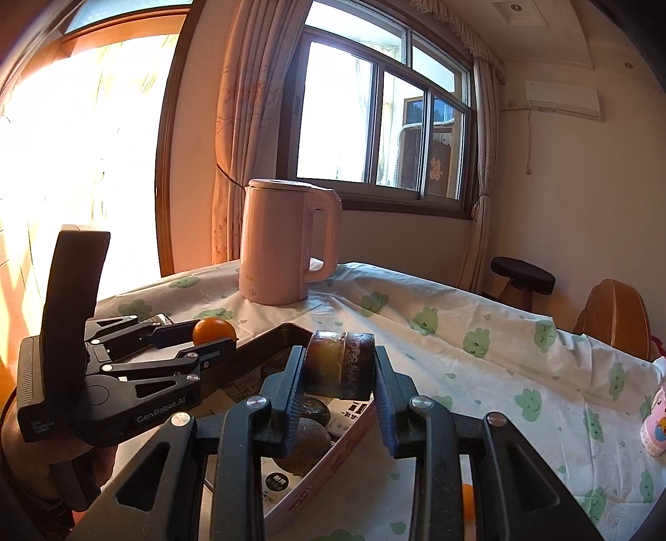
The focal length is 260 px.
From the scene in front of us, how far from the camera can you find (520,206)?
1852mm

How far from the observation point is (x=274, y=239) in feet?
1.340

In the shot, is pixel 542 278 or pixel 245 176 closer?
pixel 245 176

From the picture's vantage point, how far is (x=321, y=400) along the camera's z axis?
9.87 inches

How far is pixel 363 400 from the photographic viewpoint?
0.348 feet

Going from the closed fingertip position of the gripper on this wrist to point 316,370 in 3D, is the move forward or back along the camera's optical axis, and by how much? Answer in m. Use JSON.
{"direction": "back", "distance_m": 0.025}

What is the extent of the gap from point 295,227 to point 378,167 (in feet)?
4.266

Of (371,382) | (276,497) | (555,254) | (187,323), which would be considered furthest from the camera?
(555,254)

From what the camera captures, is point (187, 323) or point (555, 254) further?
point (555, 254)

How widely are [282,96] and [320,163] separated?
0.441 metres

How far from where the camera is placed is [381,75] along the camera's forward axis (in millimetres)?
1169

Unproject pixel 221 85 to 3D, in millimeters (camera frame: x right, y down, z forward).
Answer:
(-451, -796, 697)

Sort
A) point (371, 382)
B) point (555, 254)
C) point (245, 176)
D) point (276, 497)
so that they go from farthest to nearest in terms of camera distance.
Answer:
point (555, 254) > point (245, 176) > point (276, 497) > point (371, 382)

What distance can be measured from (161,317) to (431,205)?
184.0 cm

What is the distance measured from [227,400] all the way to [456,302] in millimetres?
364

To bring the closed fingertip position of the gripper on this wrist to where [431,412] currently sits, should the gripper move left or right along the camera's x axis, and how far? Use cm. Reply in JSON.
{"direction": "right", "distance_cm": 2.9}

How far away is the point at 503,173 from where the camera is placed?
74.93 inches

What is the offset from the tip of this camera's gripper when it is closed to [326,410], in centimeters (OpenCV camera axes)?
(-1.0, 7.6, 8.5)

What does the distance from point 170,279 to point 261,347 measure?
0.297 meters

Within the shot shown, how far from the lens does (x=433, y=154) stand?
67.61 inches

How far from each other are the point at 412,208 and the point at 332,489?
1684 millimetres

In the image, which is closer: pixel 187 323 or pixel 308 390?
pixel 308 390

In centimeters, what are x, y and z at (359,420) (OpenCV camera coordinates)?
(1.8, 10.6, 18.2)

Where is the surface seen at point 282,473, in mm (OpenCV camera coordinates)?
(-44, 154, 166)

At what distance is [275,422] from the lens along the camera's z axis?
0.071m

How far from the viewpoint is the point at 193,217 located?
920mm

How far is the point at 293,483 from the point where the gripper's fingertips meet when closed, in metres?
0.129
